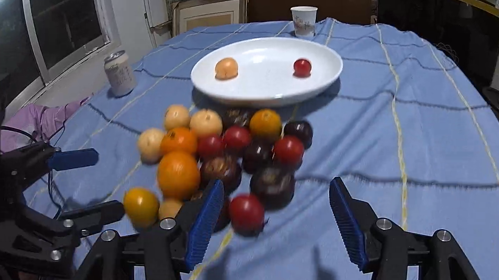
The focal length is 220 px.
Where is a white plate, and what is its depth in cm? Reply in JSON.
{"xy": [265, 82], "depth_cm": 35.3}
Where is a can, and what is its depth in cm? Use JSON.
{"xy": [116, 65], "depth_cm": 34.1}
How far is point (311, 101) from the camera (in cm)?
31.4
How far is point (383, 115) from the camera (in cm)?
27.4
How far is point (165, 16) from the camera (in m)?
1.42
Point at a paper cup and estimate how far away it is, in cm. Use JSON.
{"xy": [304, 16], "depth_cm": 52.1}
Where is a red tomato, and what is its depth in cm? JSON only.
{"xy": [288, 149], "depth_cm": 21.2}
